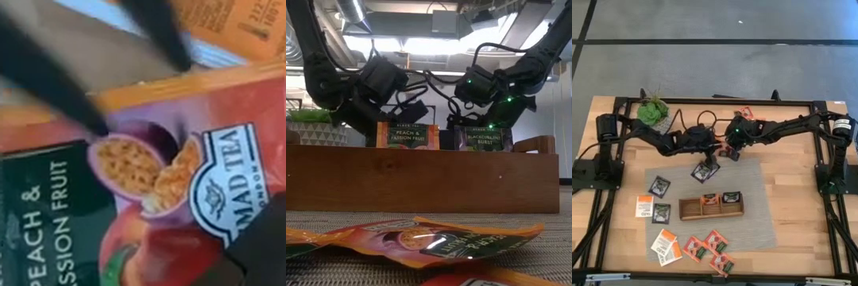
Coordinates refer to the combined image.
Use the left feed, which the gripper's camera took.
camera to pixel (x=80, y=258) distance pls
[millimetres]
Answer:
99 millimetres.
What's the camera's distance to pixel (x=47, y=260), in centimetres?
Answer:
About 10.0 centimetres.
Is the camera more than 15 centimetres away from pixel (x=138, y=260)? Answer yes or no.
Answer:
No.
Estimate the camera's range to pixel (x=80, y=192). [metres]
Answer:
Maybe 0.102 metres.
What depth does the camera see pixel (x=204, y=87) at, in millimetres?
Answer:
I'd estimate 101 millimetres.
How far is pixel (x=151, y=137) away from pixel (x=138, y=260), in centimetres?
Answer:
Best guess: 2.5 centimetres.
